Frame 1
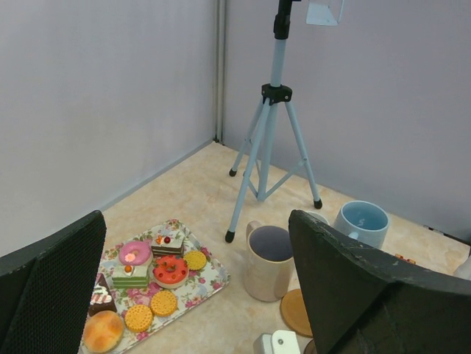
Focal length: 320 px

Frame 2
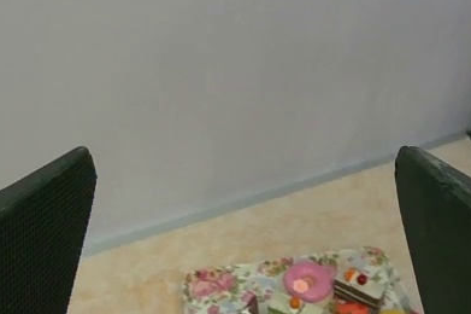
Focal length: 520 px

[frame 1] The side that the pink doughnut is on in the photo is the left.
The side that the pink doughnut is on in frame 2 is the right.
